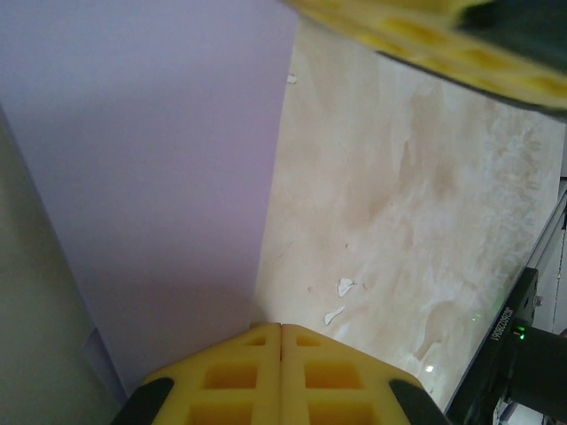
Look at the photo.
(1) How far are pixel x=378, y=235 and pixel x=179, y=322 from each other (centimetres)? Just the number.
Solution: 8.3
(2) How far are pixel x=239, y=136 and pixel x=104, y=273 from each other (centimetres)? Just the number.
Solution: 3.9
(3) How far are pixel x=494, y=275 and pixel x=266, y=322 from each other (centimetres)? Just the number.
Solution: 23.5
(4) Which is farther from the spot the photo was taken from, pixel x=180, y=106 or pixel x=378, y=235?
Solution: pixel x=378, y=235
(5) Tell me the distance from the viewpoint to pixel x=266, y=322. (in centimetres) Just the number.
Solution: 9.5
